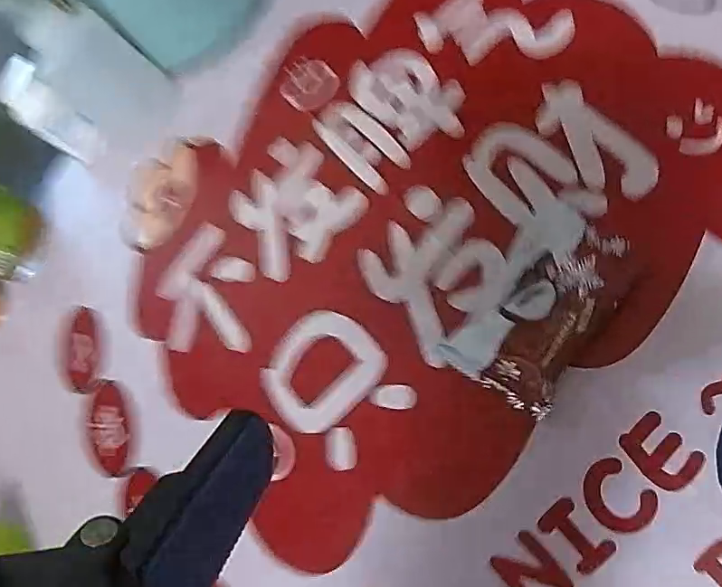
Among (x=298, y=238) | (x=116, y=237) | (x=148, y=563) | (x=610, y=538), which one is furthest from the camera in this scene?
(x=116, y=237)

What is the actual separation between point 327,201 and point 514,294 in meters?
0.118

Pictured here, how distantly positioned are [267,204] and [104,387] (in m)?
0.160

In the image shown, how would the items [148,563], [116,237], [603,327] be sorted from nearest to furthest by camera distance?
[148,563] < [603,327] < [116,237]

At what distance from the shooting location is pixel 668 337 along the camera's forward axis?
190 millimetres

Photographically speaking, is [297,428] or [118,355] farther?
[118,355]

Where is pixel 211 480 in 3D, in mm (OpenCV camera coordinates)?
(-28, 34, 95)

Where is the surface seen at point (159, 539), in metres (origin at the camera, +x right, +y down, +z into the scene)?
(-0.034, 0.039, 0.079)

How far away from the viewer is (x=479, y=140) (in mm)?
254

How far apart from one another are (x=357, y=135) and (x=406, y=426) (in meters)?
0.153

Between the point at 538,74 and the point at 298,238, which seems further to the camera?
the point at 298,238

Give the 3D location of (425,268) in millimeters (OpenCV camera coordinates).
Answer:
(29, -11, 247)

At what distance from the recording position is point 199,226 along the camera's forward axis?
1.066ft

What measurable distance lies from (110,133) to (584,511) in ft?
1.297

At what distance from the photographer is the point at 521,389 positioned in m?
0.200

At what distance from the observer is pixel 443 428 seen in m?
0.223

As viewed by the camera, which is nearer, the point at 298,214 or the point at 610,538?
the point at 610,538

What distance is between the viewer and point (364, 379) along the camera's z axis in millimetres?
246

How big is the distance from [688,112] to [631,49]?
4.7cm

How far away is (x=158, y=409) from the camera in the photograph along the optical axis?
0.301 m

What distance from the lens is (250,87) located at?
0.345m

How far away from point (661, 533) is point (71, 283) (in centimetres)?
39.8

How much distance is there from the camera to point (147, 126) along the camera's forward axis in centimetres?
38.7
